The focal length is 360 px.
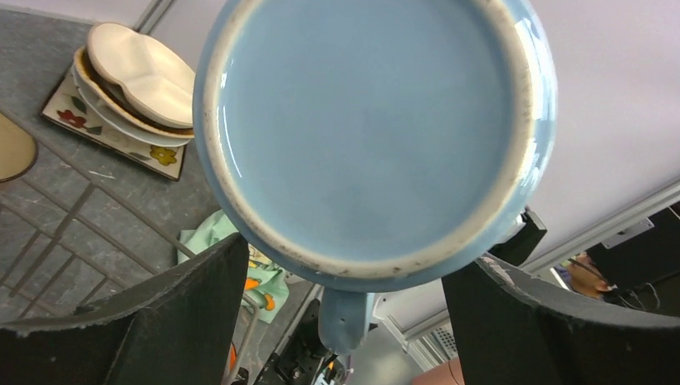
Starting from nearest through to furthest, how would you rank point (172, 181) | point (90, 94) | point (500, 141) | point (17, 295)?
1. point (500, 141)
2. point (17, 295)
3. point (90, 94)
4. point (172, 181)

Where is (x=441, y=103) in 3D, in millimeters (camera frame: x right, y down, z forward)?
(26, -23, 92)

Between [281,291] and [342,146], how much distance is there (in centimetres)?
58.5

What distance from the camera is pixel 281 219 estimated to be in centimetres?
10.2

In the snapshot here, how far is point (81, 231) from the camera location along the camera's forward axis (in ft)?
1.518

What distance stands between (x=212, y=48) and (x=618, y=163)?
874mm

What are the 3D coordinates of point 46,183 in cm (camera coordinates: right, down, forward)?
(-37.8, -1.2, 46.5)

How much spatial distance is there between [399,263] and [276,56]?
0.065m

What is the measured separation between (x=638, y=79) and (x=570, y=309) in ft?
2.719

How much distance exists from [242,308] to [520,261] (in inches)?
17.24

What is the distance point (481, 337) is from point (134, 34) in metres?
0.725

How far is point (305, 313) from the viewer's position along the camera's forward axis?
0.679 meters

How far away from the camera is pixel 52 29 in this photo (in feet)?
2.089

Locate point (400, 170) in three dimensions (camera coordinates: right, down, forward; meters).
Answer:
(0.016, -0.006, 0.095)

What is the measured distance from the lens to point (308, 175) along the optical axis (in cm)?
10.0

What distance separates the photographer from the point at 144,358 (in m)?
0.071

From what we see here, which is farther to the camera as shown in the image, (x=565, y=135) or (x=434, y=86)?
(x=565, y=135)

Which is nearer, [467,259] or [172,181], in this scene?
[467,259]

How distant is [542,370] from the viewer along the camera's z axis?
0.225 feet

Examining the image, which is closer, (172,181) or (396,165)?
(396,165)

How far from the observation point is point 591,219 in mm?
775

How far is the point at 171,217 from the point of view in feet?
1.932

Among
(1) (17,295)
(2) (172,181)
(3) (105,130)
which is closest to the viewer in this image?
(1) (17,295)
